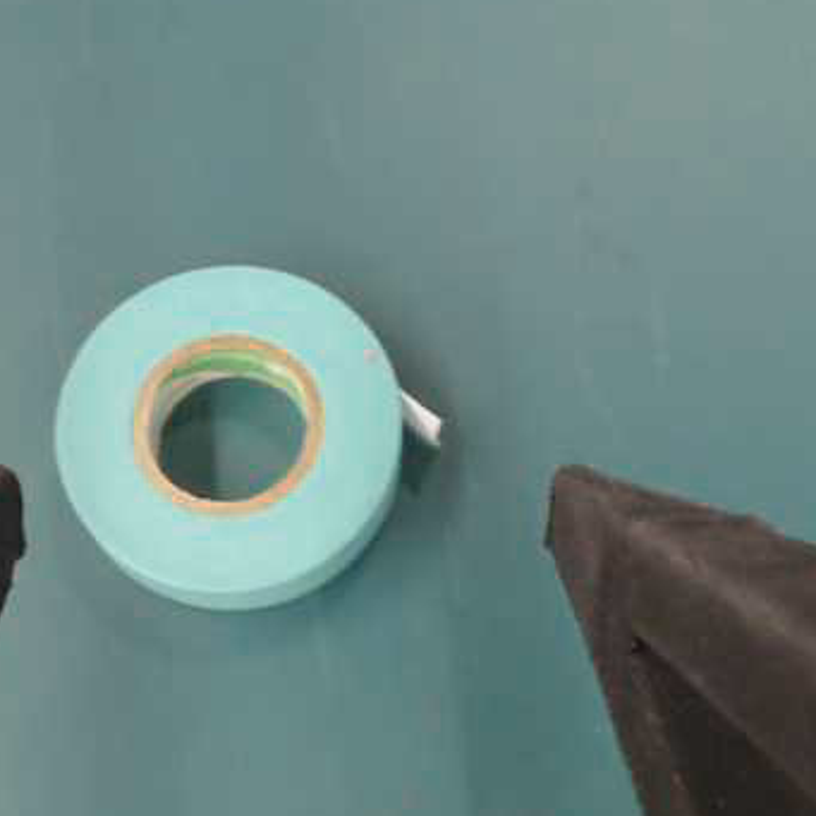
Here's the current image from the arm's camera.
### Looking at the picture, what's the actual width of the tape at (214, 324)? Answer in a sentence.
The breadth of the tape at (214, 324) is about 5.3cm.

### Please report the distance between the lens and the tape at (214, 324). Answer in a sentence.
The distance from the camera to the tape at (214, 324) is 24.3cm.

